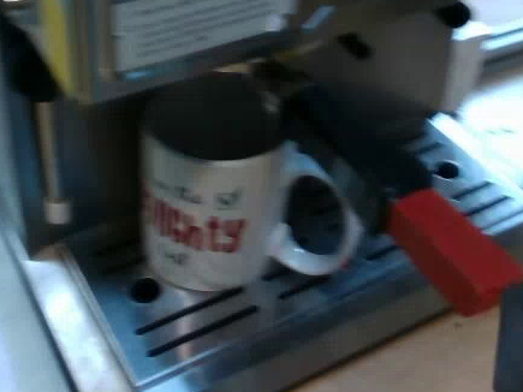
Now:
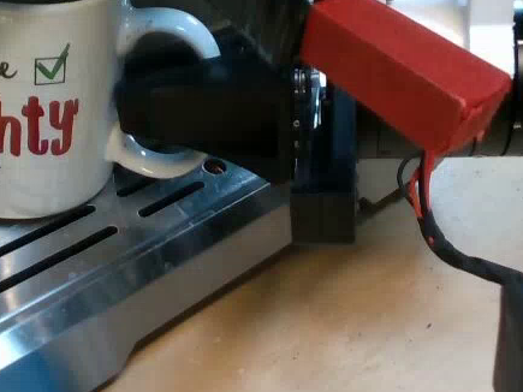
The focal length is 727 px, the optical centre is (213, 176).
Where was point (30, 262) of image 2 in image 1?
[196, 326]
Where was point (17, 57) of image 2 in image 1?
[205, 191]
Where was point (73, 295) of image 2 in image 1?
[225, 355]
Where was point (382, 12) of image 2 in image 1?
[441, 209]
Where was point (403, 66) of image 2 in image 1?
[444, 256]
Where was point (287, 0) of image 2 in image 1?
[378, 197]
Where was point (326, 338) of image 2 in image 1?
out of view
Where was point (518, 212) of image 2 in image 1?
out of view
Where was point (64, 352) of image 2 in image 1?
out of view
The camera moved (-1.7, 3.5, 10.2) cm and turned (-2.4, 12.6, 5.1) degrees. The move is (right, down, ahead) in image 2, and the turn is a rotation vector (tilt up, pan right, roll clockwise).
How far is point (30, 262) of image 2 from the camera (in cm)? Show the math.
Match in image 1: (196, 326)
Lens distortion: small
Corrected for the turn = (196, 326) rotated by (2.4, -12.6, -5.1) degrees = (46, 306)
Disparity in y = 306 - 262 = 44 px
Pixels from centre = 306 - 176 = 130 px
Depth = (focal length * move down - pixels from centre * move ahead) / disparity = (727 * 3.5 - 130 * 10.2) / 44 = (2544.5 - 1326) / 44 = 1218.5 / 44 = 27.7 cm
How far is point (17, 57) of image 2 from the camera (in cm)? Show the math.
Match in image 1: (205, 191)
Lens distortion: small
Corrected for the turn = (205, 191) rotated by (2.4, -12.6, -5.1) degrees = (42, 168)
Disparity in y = 168 - 57 = 111 px
Pixels from centre = 168 - 176 = -8 px
Depth = (focal length * move down - pixels from centre * move ahead) / disparity = (727 * 3.5 - (-8) * 10.2) / 111 = (2544.5 - (-81.6)) / 111 = 2626.1 / 111 = 23.7 cm
